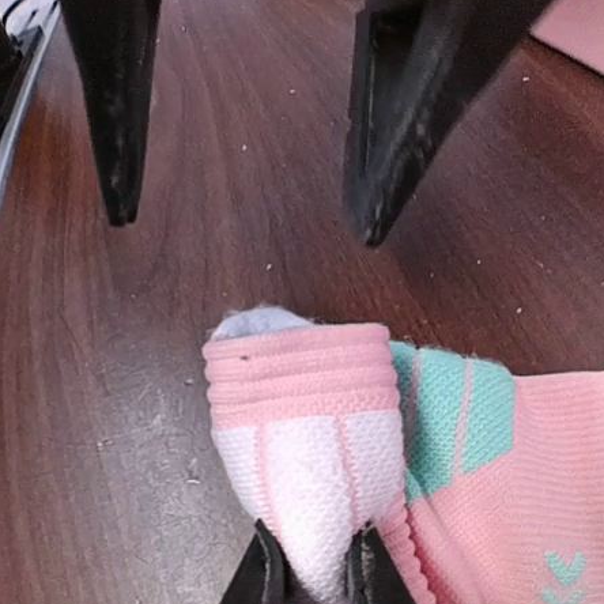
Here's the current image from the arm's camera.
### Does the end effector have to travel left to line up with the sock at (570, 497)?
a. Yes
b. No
b. No

